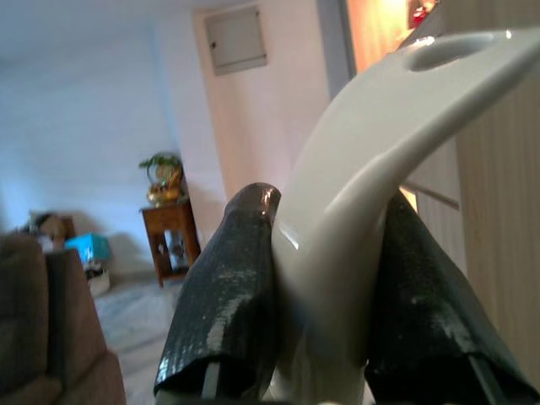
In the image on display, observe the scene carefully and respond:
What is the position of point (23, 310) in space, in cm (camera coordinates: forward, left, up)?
(86.6, 62.4, -28.6)

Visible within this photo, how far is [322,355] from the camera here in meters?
0.064

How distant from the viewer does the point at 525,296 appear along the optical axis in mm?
815

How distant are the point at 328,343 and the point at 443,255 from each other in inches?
1.14

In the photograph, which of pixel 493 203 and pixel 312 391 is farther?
pixel 493 203

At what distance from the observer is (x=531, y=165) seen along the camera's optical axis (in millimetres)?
761

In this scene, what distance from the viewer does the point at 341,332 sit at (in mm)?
61

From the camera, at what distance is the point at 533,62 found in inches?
2.51

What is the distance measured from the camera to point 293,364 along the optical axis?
0.218 feet

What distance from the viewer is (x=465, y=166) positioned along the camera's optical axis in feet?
2.572

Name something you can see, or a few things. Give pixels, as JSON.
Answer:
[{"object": "dustpan handle", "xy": [371, 186]}]

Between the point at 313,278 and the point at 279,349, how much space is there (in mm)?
17

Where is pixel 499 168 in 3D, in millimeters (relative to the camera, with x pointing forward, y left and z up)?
(771, -525, 66)

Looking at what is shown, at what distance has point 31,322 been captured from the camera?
876 millimetres

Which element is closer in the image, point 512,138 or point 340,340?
point 340,340

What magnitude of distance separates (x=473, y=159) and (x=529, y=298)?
36.5 centimetres

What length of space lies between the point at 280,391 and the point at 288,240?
0.034 m
